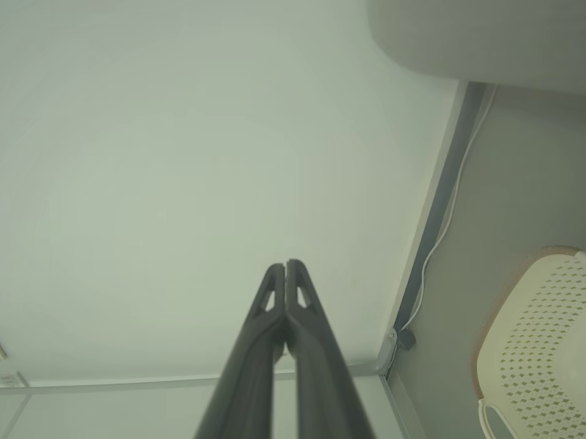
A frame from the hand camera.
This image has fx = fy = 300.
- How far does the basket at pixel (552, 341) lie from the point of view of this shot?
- 45.5cm.
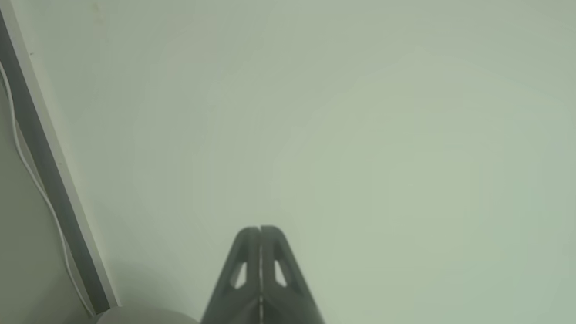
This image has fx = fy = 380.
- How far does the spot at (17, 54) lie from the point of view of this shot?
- 64.5cm.
